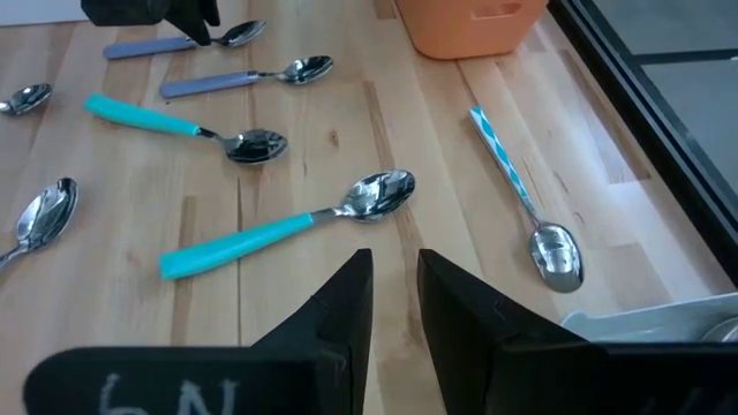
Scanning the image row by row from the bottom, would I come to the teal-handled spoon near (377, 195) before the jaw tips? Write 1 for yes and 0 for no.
0.

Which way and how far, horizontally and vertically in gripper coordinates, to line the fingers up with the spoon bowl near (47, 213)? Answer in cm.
24.5cm to the left, then 4.7cm down.

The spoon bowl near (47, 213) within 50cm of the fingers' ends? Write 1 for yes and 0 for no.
1

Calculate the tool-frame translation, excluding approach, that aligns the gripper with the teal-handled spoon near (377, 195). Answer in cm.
0.2cm to the left, then 4.0cm down.

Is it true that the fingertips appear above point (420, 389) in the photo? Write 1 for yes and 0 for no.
1.

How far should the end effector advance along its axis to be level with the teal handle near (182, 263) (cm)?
13.0cm.

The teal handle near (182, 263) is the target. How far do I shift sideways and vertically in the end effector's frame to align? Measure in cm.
13.7cm to the left, then 7.3cm down.

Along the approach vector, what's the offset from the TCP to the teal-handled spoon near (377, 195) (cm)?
17.7cm.

